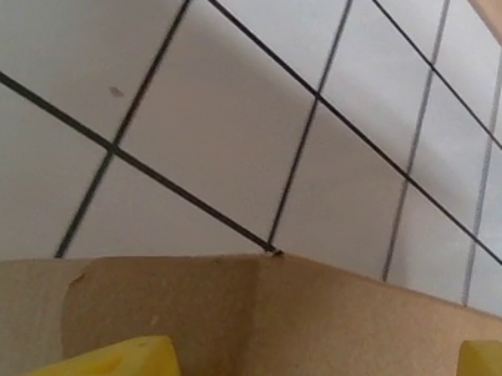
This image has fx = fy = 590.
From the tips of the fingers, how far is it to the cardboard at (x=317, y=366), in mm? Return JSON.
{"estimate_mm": 4}
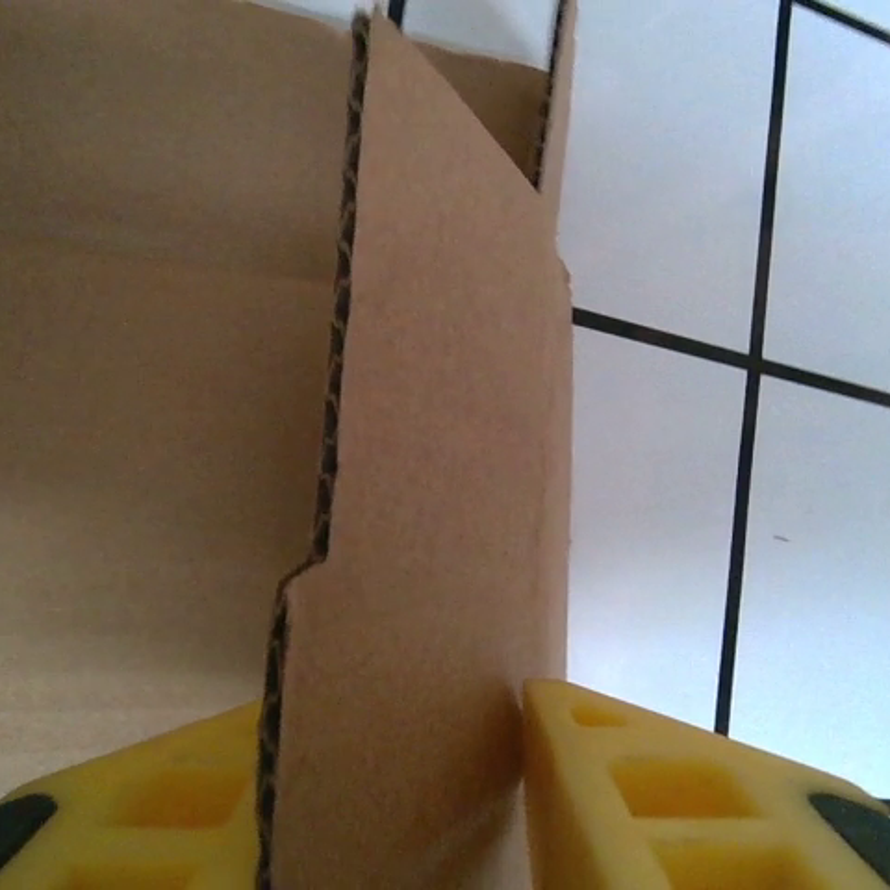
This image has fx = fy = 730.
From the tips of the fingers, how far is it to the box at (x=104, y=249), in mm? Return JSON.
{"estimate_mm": 101}
